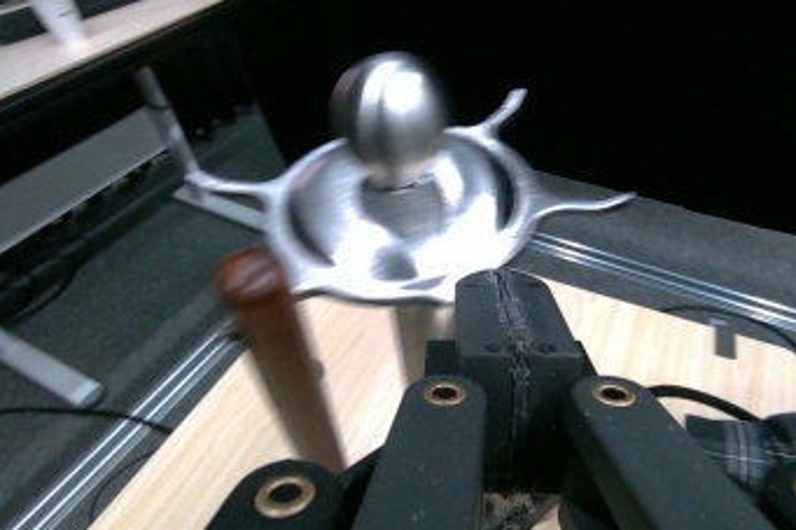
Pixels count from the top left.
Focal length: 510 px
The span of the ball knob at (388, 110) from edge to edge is 2.7 cm.
